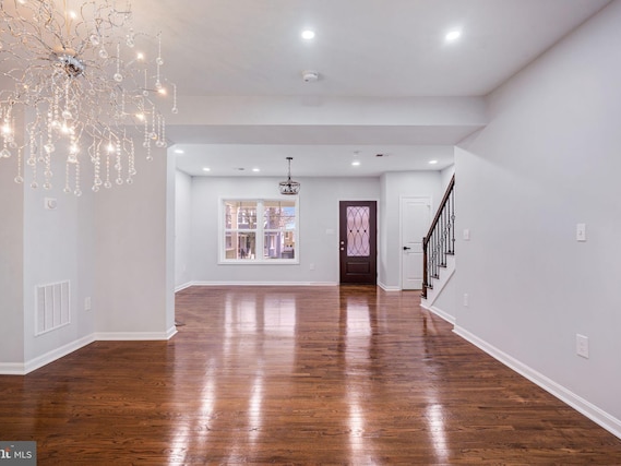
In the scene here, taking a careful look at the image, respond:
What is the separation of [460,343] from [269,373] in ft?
7.23

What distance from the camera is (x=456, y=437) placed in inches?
78.0

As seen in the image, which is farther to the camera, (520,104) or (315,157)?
(315,157)

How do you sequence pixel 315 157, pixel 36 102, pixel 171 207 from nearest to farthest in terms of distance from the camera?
pixel 36 102 < pixel 171 207 < pixel 315 157

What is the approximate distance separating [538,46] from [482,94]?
85 centimetres

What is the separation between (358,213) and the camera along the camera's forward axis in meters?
7.88

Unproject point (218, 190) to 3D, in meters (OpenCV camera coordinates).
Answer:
(-2.22, -1.03, 7.75)

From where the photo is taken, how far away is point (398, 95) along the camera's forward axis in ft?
11.0

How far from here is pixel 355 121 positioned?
132 inches

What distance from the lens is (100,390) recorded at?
255 cm

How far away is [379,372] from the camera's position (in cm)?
287

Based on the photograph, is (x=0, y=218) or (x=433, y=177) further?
(x=433, y=177)

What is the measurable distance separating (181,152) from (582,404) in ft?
18.9

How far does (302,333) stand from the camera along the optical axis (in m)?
4.01

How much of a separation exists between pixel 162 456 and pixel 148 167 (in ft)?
9.79

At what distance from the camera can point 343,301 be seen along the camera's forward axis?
5.92 meters

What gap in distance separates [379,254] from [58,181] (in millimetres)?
6299

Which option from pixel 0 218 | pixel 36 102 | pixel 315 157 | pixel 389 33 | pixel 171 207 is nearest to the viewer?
pixel 36 102

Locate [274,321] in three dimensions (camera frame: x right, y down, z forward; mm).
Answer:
(-514, 1258, 4562)

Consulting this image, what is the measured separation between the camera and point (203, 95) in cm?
333

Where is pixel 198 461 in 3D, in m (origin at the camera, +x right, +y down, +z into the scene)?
(-0.62, 1.26, 1.77)

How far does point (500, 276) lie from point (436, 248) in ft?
7.91

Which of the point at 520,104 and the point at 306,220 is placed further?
the point at 306,220
